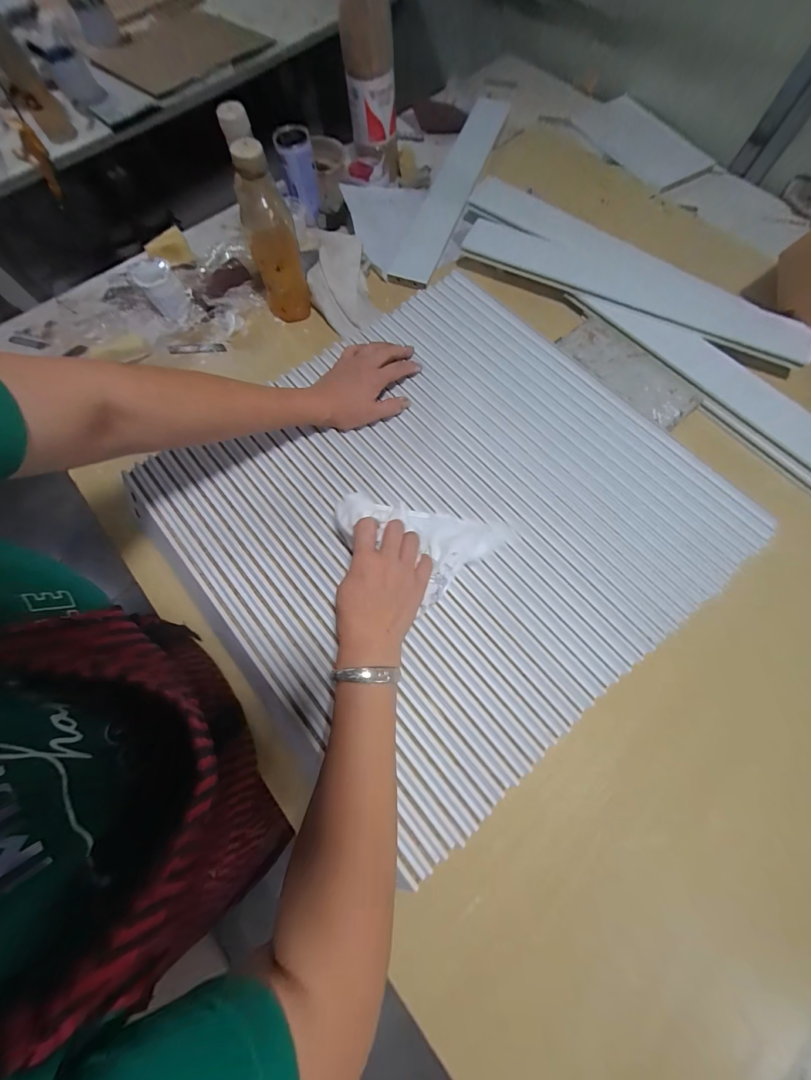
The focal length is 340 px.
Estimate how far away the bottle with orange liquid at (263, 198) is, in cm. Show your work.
Edges: (230, 101), (297, 322)
True size ≈ 34.5 cm
Size in the image = √((297 - 230)² + (322 - 101)²) = 231 px
Depth = focal length · true size / size in the image = 340 · 34.5 / 231 = 50.8 cm
